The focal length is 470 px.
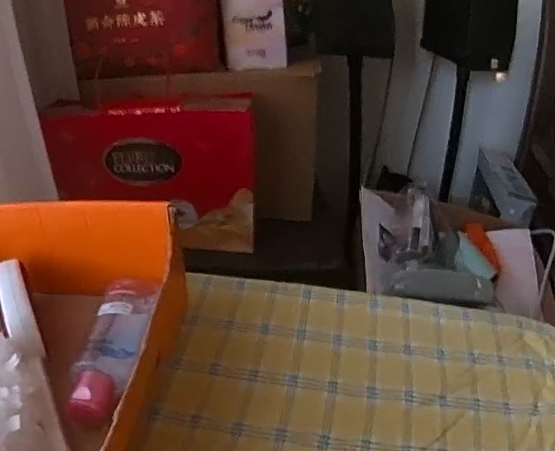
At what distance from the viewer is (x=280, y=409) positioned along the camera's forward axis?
0.999 ft

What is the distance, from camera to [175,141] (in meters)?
0.65

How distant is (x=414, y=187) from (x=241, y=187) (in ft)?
1.01

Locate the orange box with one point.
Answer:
(128, 423)

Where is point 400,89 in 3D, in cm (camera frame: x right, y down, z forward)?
(29.4, -31.2, 102.2)

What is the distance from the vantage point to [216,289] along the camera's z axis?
0.40 metres

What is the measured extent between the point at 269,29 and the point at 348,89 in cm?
31.2

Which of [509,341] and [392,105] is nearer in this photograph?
[509,341]

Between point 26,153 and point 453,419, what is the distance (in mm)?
551

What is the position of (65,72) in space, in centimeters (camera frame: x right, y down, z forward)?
(-31.4, -25.6, 66.3)

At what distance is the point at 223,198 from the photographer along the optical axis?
699mm

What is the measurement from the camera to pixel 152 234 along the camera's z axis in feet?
1.13

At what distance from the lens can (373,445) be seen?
286 mm

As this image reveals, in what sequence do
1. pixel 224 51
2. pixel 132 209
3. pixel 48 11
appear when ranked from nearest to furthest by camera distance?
pixel 132 209 → pixel 48 11 → pixel 224 51

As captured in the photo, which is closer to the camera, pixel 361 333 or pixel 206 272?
pixel 361 333

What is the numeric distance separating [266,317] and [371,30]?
575 mm

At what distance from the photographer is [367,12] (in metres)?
0.72

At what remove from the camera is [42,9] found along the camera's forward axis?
1.973 ft
